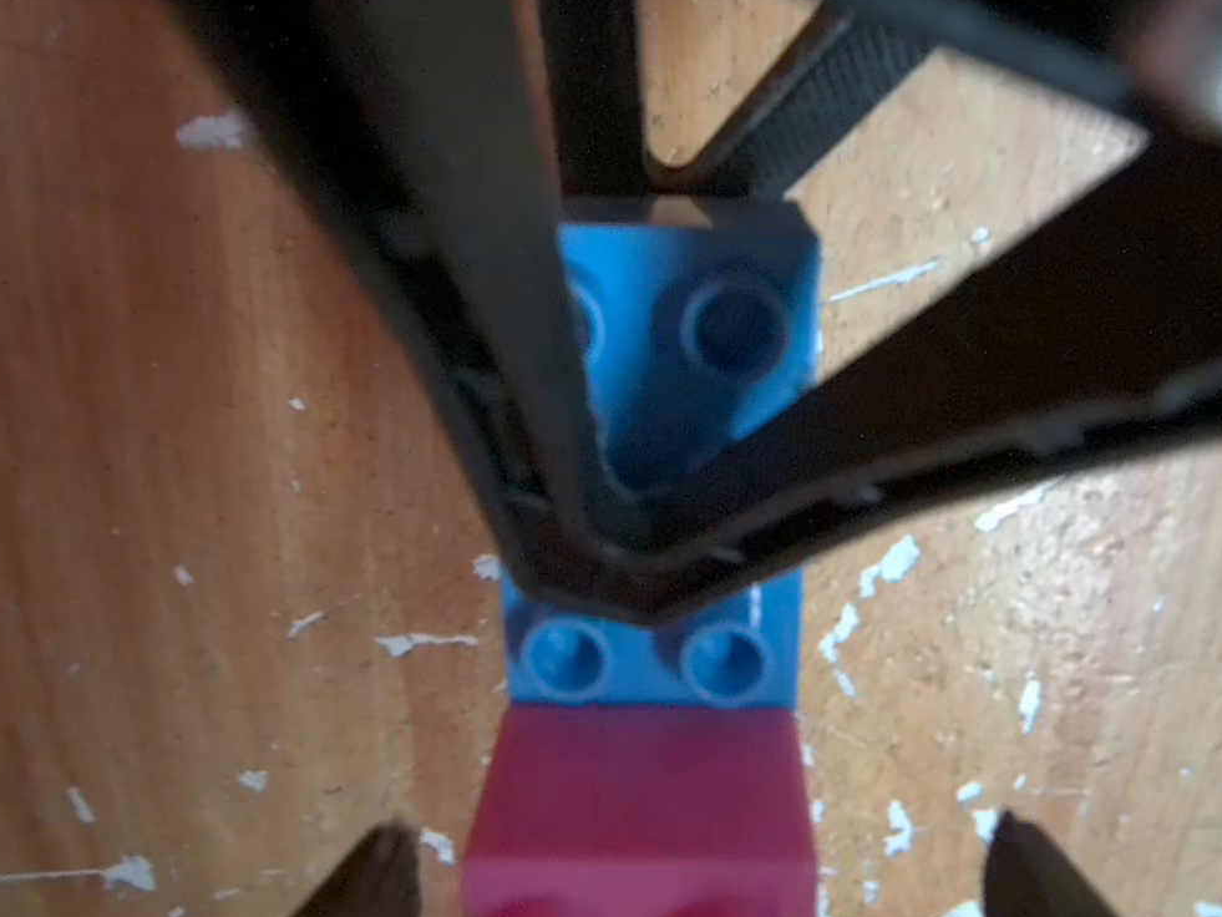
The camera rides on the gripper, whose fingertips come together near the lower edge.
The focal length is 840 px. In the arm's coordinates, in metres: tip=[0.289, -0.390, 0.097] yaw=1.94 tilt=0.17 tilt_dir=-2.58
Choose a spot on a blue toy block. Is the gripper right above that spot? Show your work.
Blue toy block: at (654, 702)
Spot straight below the gripper: (692, 862)
Offset right in the image: about -0.004 m
Offset up in the image: about 0.023 m
Image right, in the arm's axes = (cos(yaw), sin(yaw)) = (cos(1.94), sin(1.94)) = (-0.361, 0.933)
Image up, in the arm's axes = (-sin(yaw), cos(yaw)) = (-0.933, -0.361)
Move = offset right * image right + offset up * image up = -0.004 * (-0.361, 0.933) + 0.023 * (-0.933, -0.361) = (-0.020, -0.012) m
Target = tip + move = (0.289, -0.390) + (-0.020, -0.012) = (0.269, -0.402) m
Length of the move = sqrt((-0.020)^2 + (-0.012)^2) = 0.023 m
Lined up (within 0.02 m)? 0.023 >= 0.02, so no
